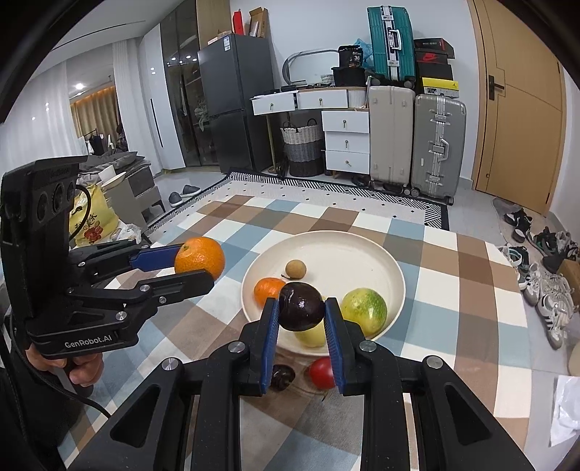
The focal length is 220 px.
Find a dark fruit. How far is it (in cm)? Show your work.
Position in the image: (301, 301)
Endpoints: (301, 282), (301, 330)
Size in the image = 330 - 282 = 48 px
Actual size ≈ 2.5 cm
Depth = focal length · actual size / size in the image = 220 · 2.5 / 48 = 11.5 cm
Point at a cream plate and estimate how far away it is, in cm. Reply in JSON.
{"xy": [343, 262], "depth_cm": 33.0}
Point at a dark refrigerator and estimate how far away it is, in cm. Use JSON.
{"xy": [234, 64], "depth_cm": 140.2}
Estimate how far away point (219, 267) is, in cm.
15.5
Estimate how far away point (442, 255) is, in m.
0.32
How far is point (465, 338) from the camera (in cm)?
20.4
